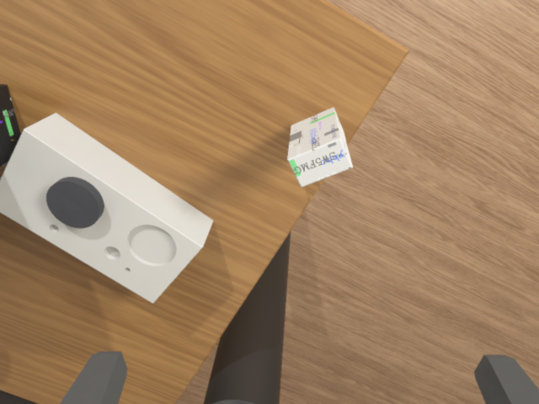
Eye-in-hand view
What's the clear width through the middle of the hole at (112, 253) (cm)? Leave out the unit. 1.3
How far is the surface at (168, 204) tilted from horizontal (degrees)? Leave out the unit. 90
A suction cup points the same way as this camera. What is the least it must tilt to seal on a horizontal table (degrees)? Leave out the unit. 29
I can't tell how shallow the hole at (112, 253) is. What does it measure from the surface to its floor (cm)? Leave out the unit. 0.4
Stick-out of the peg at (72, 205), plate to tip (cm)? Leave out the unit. 0.8
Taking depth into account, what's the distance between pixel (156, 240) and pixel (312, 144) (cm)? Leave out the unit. 15.1
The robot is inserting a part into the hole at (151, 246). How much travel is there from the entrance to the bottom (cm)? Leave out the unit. 0.3
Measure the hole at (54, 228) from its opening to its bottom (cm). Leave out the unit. 0.3
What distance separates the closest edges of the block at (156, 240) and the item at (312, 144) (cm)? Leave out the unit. 10.1
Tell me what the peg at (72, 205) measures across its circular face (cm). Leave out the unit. 4.0
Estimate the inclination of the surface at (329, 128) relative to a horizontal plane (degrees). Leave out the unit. 90
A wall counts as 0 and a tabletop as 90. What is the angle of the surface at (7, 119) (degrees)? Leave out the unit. 0
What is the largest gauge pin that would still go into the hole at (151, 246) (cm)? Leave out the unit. 4.0
